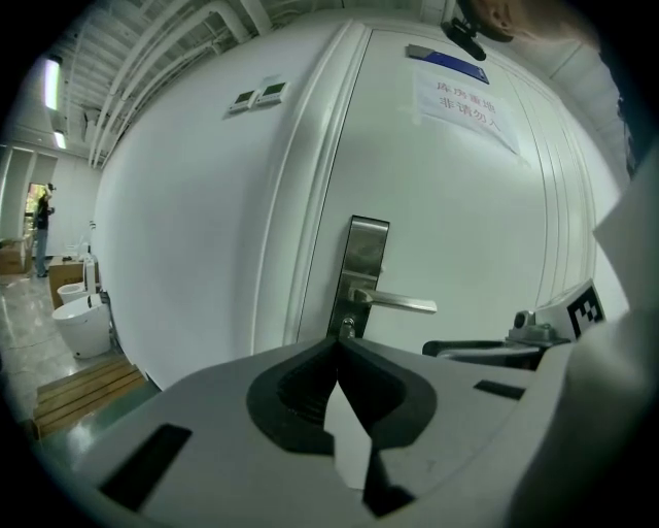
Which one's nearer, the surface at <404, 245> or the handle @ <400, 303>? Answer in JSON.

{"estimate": "handle @ <400, 303>"}

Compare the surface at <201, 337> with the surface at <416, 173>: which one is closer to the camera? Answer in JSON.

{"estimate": "surface at <416, 173>"}

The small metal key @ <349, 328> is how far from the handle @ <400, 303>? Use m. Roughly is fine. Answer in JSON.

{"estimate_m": 0.11}

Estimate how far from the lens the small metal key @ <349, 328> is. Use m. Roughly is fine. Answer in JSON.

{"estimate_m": 0.27}

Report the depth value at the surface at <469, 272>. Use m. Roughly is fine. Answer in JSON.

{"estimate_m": 0.24}

